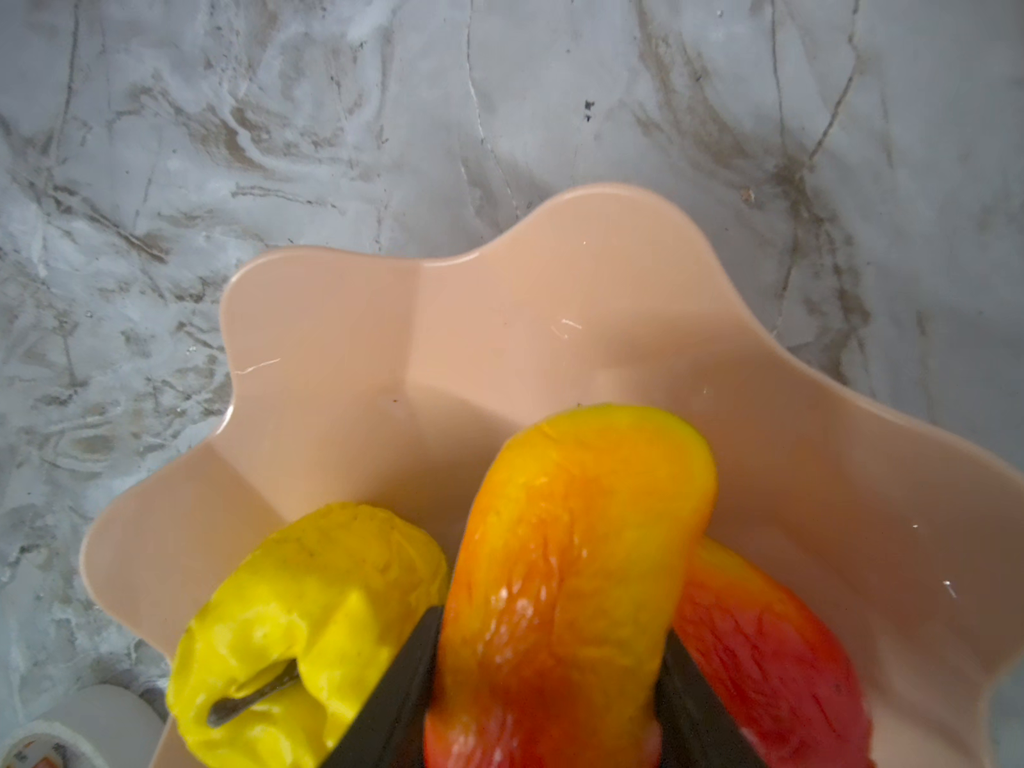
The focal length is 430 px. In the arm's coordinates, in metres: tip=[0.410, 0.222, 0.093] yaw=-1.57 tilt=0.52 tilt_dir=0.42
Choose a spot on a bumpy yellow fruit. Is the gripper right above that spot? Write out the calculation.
Bumpy yellow fruit: pixel (308, 612)
Going straight down, the gripper lands at: (535, 624)
Offset right in the picture: about -0.054 m
Offset up in the picture: about -0.001 m
Picture right, in the arm's axes = (cos(yaw), sin(yaw)) = (cos(-1.57), sin(-1.57)) = (0.001, -1.000)
Picture up, in the arm's axes = (-sin(yaw), cos(yaw)) = (1.000, 0.001)
Move = offset right * picture right + offset up * picture up = -0.054 * (0.001, -1.000) + (-0.001) * (1.000, 0.001) = (-0.001, 0.054) m
Goal = tip + move = (0.410, 0.222) + (-0.001, 0.054) = (0.409, 0.276) m
Distance to move = sqrt((-0.001)^2 + 0.054^2) = 0.054 m
Lined up (within 0.02 m)? 0.054 >= 0.02, so no
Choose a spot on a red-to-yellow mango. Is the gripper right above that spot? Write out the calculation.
Red-to-yellow mango: pixel (574, 545)
Going straight down, the gripper lands at: (535, 624)
Offset right in the picture: about 0.012 m
Offset up in the picture: about 0.024 m
Picture right, in the arm's axes = (cos(yaw), sin(yaw)) = (cos(-1.57), sin(-1.57)) = (0.001, -1.000)
Picture up, in the arm's axes = (-sin(yaw), cos(yaw)) = (1.000, 0.001)
Move = offset right * picture right + offset up * picture up = 0.012 * (0.001, -1.000) + 0.024 * (1.000, 0.001) = (0.024, -0.012) m
Goal = tip + move = (0.410, 0.222) + (0.024, -0.012) = (0.434, 0.210) m
Distance to move = sqrt(0.024^2 + (-0.012)^2) = 0.027 m
Lined up (within 0.02 m)? 0.027 >= 0.02, so no
